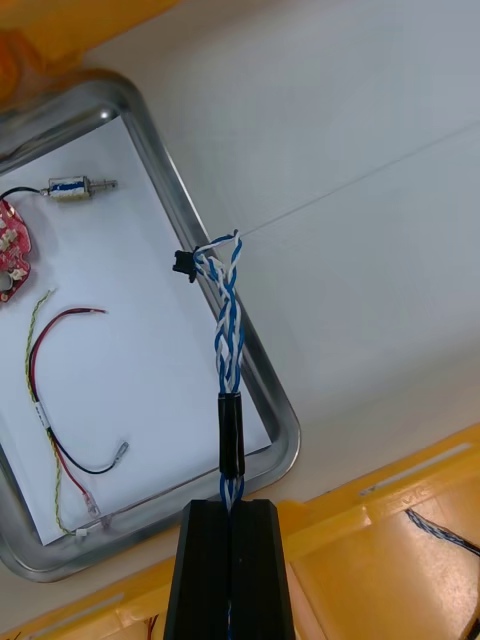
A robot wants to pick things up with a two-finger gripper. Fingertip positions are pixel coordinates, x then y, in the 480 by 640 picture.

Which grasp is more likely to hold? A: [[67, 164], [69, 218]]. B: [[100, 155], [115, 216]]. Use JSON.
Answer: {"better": "A", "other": "slips"}

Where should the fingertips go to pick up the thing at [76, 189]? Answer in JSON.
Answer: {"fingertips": [[76, 167], [80, 212]]}

